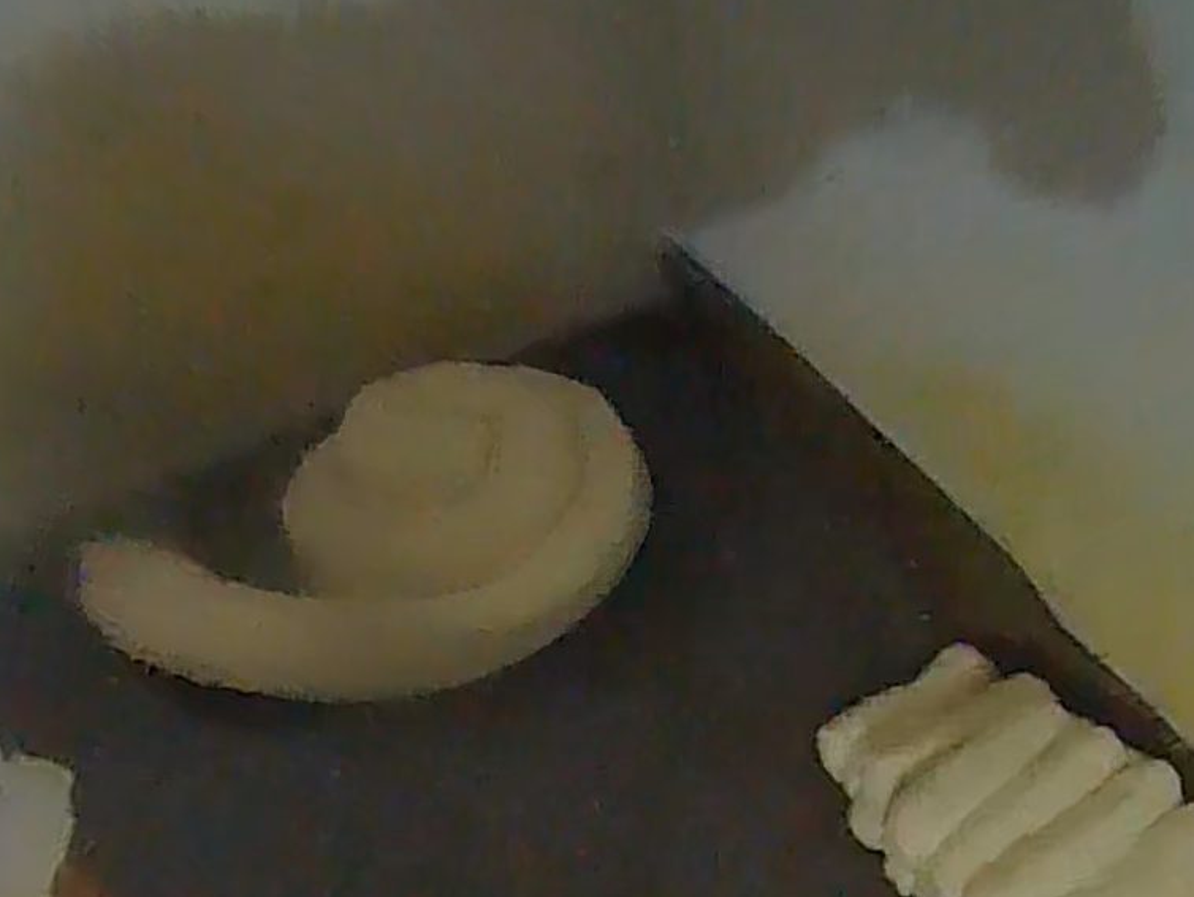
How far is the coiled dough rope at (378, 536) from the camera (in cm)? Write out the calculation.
Edge pixels: (133, 661), (599, 394)
Physical size ≈ 36.6 cm
Size in the image = √((599 − 133)² + (661 − 394)²) = 537 px
Focal length ≈ 1040 px
Distance from the camera = focal length × physical size / size in the image = 1040 × 36.6 / 537 = 70.9 cm
